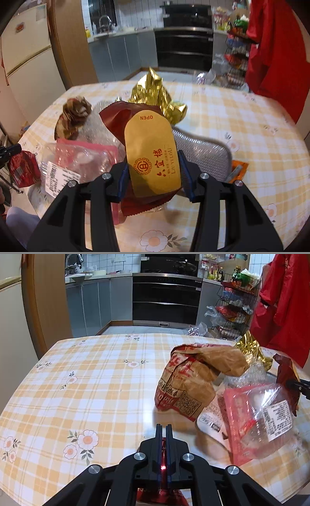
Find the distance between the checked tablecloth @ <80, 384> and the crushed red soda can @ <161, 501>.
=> roughly 312 mm
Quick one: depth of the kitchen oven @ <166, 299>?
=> Somewhere near 1757 mm.
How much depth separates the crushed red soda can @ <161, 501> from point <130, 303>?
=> The gap is 1758 mm.
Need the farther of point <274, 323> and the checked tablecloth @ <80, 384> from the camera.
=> Point <274, 323> is more distant.
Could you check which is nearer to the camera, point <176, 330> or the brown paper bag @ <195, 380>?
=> That would be the brown paper bag @ <195, 380>.
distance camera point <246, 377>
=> 233 mm, roughly.
